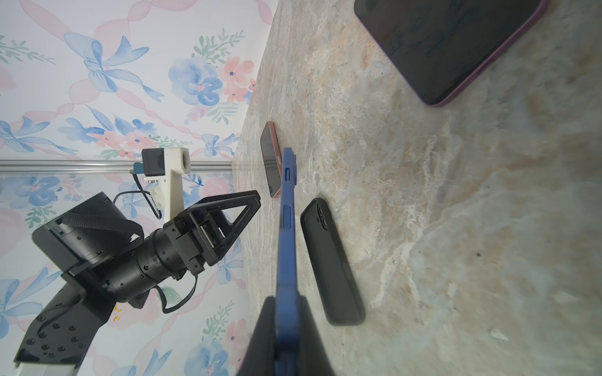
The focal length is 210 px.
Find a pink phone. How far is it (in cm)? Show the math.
Pixel: (270, 149)
Edges: (265, 124), (279, 195)
Span in pixels = sqrt((279 - 265)^2 + (195 - 124)^2) = 72 px
Actual span ≈ 15.7 cm
Depth = focal length * actual span / span in pixels = 210 * 15.7 / 72 = 45.8 cm
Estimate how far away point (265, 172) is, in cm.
52.6
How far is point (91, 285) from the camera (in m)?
0.241
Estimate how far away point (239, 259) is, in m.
0.840
